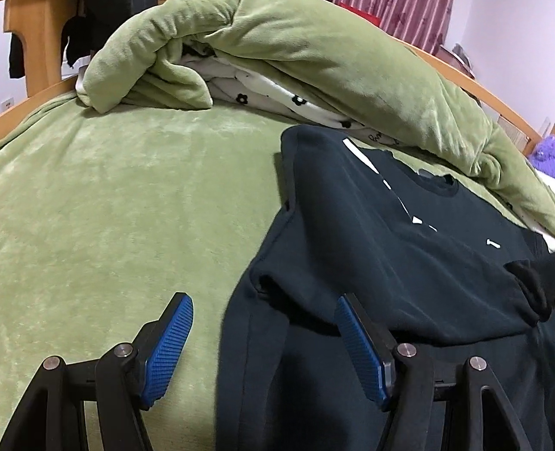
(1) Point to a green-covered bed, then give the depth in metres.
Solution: <75, 210>, 0.216 meters
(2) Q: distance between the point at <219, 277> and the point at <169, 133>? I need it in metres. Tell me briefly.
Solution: Roughly 0.273 meters in a straight line.
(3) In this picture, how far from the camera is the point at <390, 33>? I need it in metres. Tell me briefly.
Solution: Estimated at 1.641 meters.
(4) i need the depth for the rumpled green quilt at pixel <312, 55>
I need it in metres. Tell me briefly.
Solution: 0.369 meters.
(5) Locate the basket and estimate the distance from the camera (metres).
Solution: I can't find the basket in this picture.
